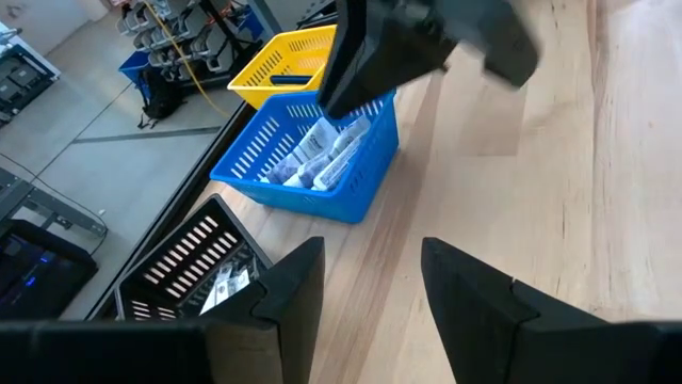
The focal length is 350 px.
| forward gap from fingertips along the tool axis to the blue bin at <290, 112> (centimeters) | 27 |
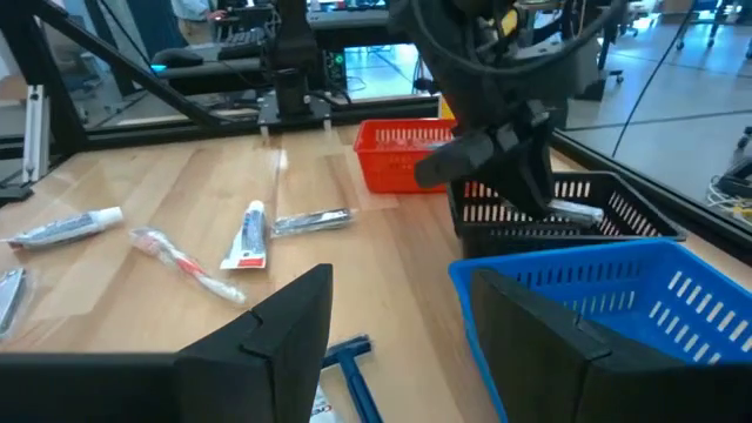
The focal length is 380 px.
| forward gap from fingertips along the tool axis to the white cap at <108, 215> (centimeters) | 27 |
